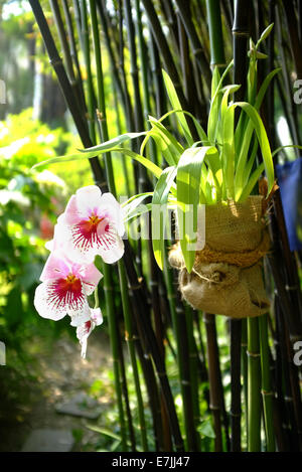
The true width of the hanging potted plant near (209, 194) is 25.9 cm.
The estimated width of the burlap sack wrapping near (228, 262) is 10.5 cm.
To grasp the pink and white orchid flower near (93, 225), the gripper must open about 7.2 cm.
